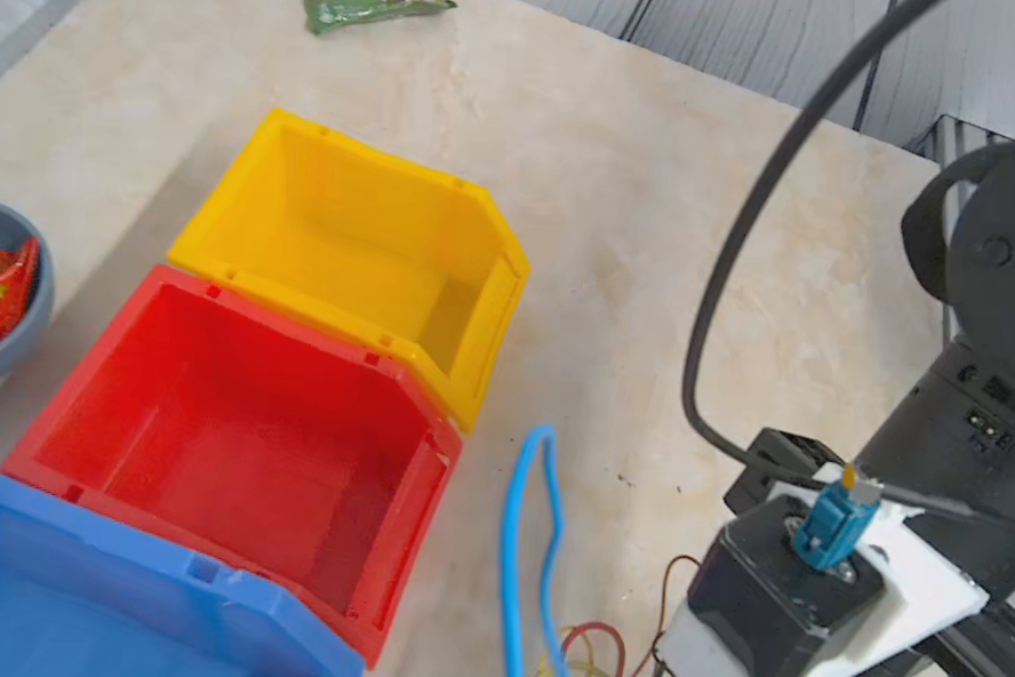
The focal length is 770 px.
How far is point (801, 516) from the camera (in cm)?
19.4
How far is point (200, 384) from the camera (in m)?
0.424
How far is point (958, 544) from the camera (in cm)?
21.4
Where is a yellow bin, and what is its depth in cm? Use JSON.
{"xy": [332, 229], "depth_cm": 49.0}
